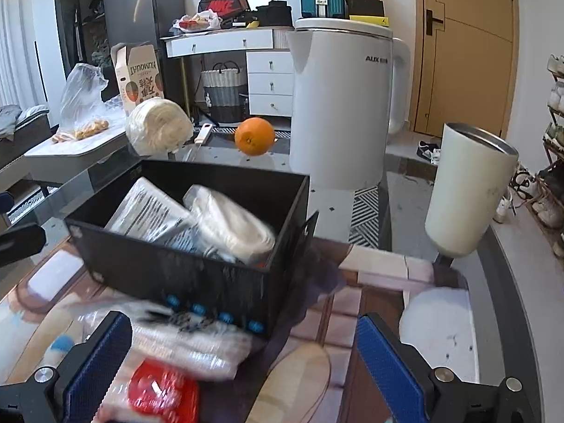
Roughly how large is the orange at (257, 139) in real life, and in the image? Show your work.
Real size ~ 5.9 cm
Edge pixels: (242, 123), (268, 150)
Apparent size = sqrt((268 - 242)**2 + (150 - 123)**2) = 37 px
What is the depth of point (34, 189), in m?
1.487
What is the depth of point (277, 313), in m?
0.208
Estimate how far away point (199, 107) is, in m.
2.256
